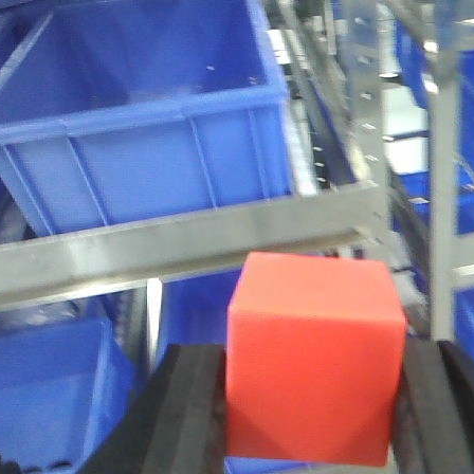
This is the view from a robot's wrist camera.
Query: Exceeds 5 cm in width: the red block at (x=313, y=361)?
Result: no
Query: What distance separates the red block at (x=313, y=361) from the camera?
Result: 10.1 cm
